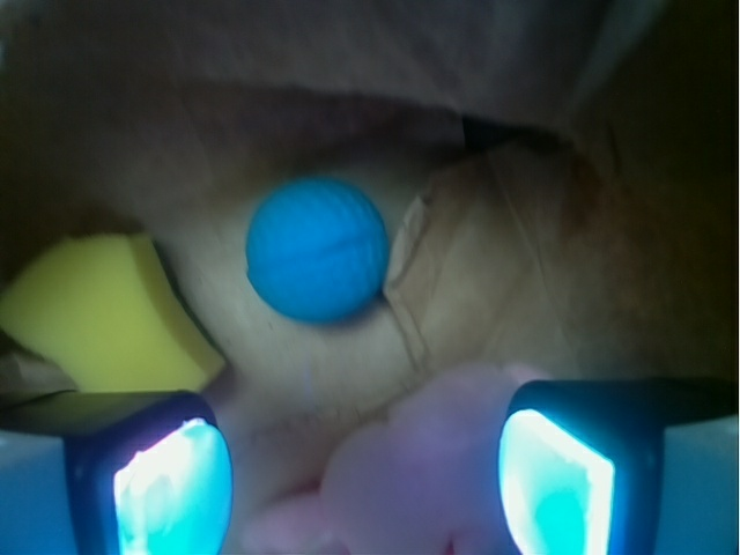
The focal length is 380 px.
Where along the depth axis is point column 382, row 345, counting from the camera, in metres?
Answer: 0.130 m
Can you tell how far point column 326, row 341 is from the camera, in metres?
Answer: 0.129 m
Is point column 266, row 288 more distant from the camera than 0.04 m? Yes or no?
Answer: Yes
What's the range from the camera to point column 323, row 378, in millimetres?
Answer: 128 mm
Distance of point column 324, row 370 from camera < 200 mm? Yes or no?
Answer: Yes
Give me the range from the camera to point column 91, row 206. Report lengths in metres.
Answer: 0.113 m
